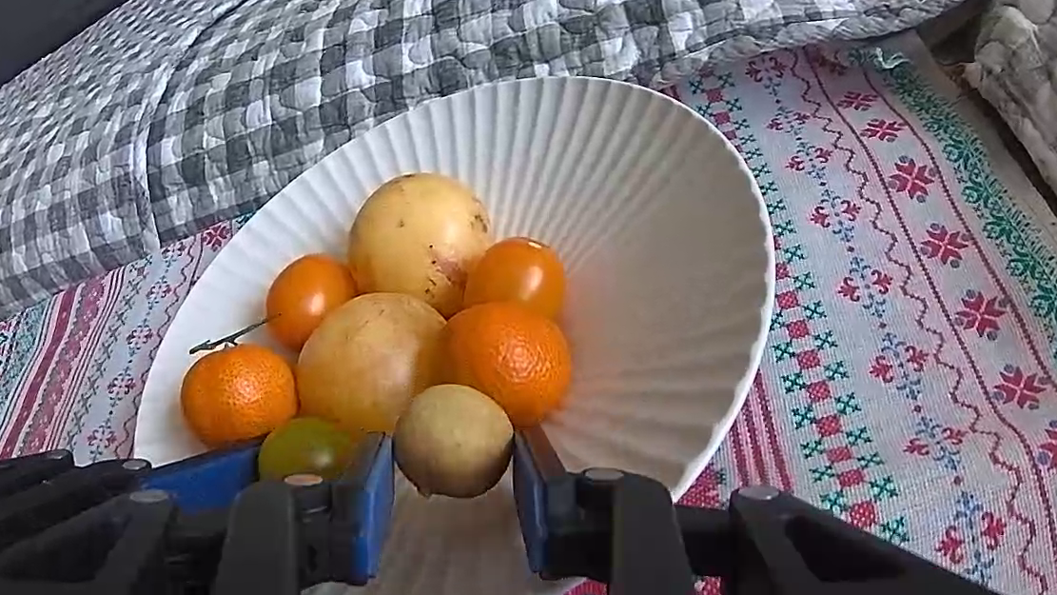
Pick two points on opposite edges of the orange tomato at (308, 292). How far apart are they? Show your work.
Real size ≈ 3.4 cm
Opposite edges: (269, 330), (340, 262)
Size in the image = √((340 - 269)² + (330 - 262)²) = 98 px
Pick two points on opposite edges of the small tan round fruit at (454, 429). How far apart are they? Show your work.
Real size ≈ 2.2 cm
Opposite edges: (446, 495), (460, 385)
Size in the image = √((460 - 446)² + (495 - 385)²) = 111 px
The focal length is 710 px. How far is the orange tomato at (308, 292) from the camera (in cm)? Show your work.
Depth = focal length · real size / size in the image = 710 · 3.4 / 98 = 24.6 cm
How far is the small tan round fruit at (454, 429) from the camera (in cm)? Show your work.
Depth = focal length · real size / size in the image = 710 · 2.2 / 111 = 14.1 cm
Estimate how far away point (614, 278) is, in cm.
21.1
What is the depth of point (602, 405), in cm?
18.1
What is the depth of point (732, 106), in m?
0.263
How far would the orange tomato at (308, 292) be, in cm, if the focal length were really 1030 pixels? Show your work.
Depth = focal length · real size / size in the image = 1030 · 3.4 / 98 = 35.7 cm
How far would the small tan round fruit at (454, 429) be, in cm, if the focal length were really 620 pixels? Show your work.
Depth = focal length · real size / size in the image = 620 · 2.2 / 111 = 12.3 cm
